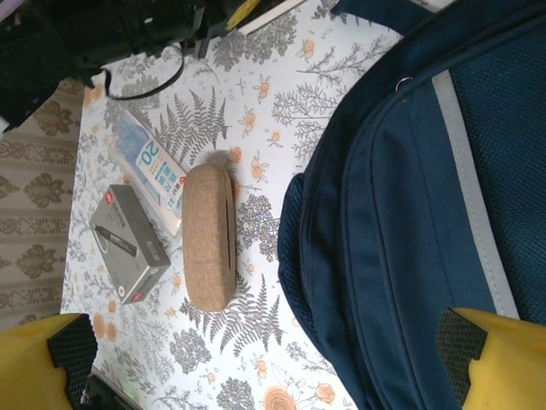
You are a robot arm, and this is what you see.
> From the spot where the gripper fingertips meet, where is the white-blue pack? I want three numbers in cm, along the camera axes x right, y down, z forward.
-15.2, -6.7, 39.3
